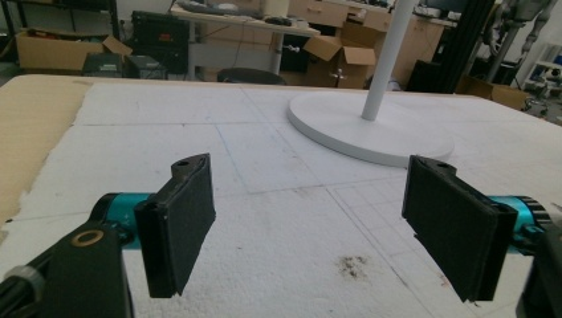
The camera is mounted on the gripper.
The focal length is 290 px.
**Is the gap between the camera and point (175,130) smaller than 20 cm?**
No.

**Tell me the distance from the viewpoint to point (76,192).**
Roughly 18.9 cm.

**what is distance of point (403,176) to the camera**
I'd estimate 27.6 cm.

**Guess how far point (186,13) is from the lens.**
It's roughly 146.4 cm from the lens.

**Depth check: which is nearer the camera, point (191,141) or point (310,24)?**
point (191,141)

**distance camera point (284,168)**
Its depth is about 25.5 cm.

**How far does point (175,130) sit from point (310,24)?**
About 270.1 cm apart.

